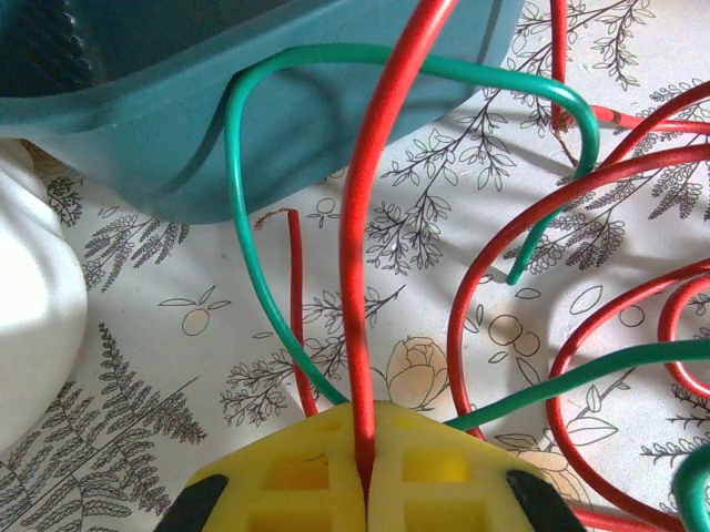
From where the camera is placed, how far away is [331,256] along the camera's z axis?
128 millimetres

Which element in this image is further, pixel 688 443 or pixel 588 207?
pixel 588 207

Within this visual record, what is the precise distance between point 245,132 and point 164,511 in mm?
96

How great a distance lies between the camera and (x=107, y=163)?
0.290 feet

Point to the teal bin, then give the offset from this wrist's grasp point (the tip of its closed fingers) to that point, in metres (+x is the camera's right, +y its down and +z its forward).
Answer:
[221,111], offset (-0.030, -0.066, -0.006)

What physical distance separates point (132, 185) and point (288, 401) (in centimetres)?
6.6

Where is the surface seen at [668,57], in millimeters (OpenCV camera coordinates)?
(100, -68, 139)

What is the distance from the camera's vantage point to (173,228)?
139 millimetres

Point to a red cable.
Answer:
(359, 266)

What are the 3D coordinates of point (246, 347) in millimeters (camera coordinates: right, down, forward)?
(-31, 23, 121)

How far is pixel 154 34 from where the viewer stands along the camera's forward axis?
0.174 metres

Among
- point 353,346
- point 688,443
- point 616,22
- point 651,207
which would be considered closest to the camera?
point 353,346

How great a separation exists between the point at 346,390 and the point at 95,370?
0.074 m

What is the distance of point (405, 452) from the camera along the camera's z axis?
0.232ft

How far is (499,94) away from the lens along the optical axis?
142mm

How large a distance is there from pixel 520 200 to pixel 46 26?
0.177m

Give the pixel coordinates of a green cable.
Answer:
(239,221)

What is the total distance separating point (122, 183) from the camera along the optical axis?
9.8 centimetres

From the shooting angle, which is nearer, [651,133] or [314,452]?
[314,452]

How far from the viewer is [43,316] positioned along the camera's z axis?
10.8cm
